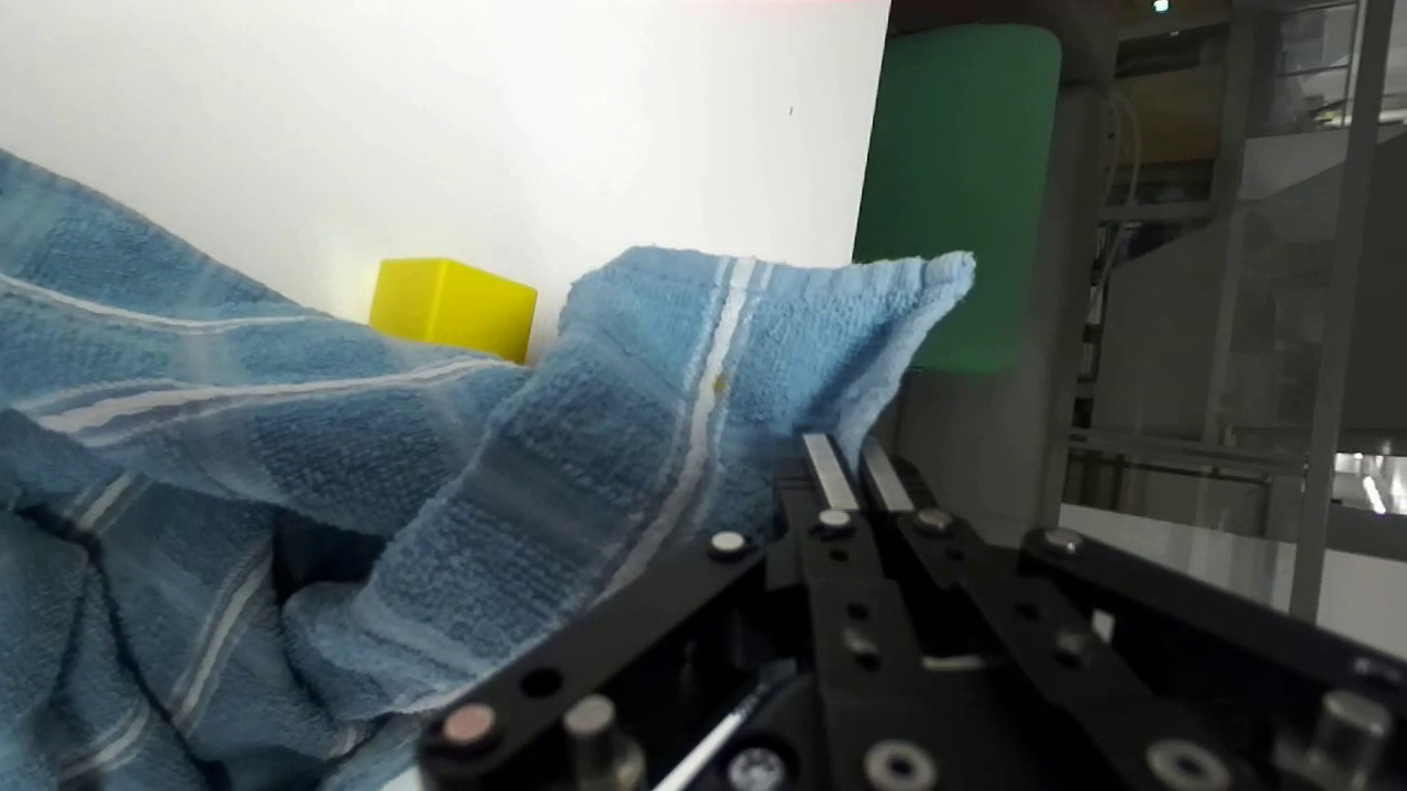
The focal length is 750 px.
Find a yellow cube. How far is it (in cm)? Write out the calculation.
Position in the image: (451, 308)
Opposite edges: (375, 289), (532, 321)
Apparent span = sqrt((532 - 375)^2 + (321 - 289)^2) = 160 px
Physical span ≈ 6.7 cm
Depth = focal length * physical span / apparent span = 750 * 6.7 / 160 = 31.4 cm
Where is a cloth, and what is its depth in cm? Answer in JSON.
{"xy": [572, 471], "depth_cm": 17.0}
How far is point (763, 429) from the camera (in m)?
0.171
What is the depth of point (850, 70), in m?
0.605
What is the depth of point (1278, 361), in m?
1.975
